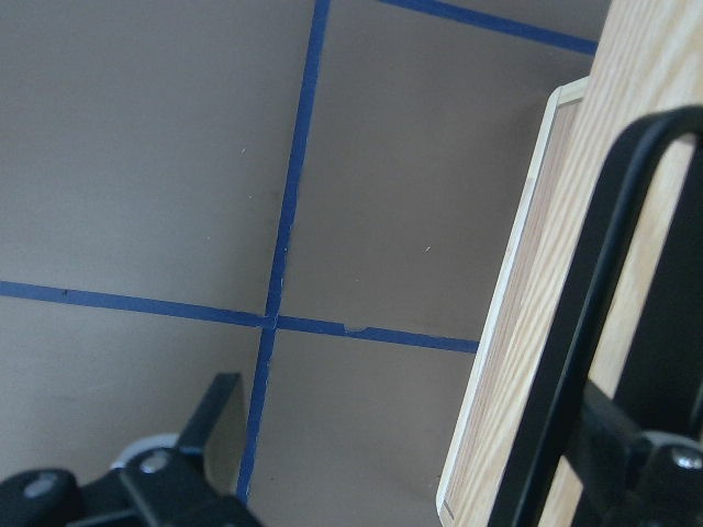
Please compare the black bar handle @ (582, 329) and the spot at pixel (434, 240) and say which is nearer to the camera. The black bar handle @ (582, 329).
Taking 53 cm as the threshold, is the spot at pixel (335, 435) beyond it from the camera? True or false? False.
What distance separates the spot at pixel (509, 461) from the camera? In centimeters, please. 14.2 cm.
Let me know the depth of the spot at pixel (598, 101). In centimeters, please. 22.5 cm.
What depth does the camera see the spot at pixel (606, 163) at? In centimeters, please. 12.7 cm.
